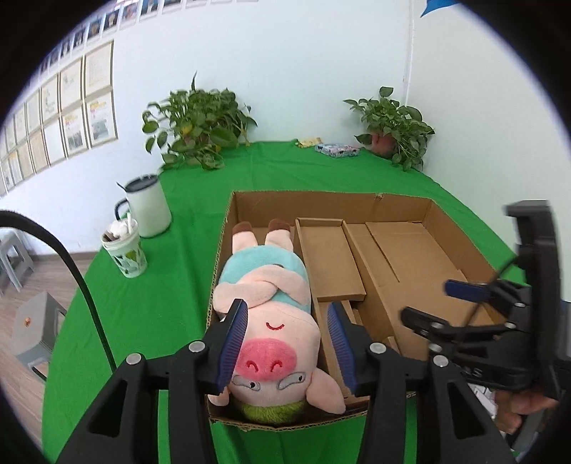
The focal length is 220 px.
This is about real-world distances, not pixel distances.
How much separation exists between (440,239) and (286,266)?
0.385m

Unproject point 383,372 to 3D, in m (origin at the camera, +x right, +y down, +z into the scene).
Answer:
(0.033, 0.044, 0.061)

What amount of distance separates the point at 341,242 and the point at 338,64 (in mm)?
980

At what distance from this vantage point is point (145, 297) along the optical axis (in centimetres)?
26.5

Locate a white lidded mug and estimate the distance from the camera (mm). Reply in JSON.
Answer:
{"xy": [148, 207], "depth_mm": 336}

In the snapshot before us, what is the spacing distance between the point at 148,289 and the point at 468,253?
0.557 m

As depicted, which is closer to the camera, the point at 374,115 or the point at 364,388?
the point at 364,388

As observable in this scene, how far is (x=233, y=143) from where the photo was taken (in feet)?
2.380

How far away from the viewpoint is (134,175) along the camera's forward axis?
94.2 cm

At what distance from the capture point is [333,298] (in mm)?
238

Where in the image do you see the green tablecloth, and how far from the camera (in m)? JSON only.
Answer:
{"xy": [142, 303], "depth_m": 0.255}

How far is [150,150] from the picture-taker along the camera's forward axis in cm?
64.9

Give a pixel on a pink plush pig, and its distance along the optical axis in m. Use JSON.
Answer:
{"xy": [271, 321], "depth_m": 0.150}

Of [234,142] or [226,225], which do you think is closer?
[226,225]

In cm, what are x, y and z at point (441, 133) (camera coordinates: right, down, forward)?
(68.3, -49.8, 69.2)

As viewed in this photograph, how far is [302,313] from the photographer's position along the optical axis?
16.3 centimetres

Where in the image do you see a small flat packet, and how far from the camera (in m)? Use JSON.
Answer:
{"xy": [337, 150], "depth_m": 0.830}

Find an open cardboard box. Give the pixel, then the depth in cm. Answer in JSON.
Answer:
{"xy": [321, 200], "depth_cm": 38.2}

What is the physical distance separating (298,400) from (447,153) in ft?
3.332

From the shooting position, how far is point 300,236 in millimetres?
288

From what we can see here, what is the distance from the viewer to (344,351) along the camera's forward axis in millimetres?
83

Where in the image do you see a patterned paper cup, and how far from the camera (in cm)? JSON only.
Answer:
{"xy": [125, 250], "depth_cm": 25.5}
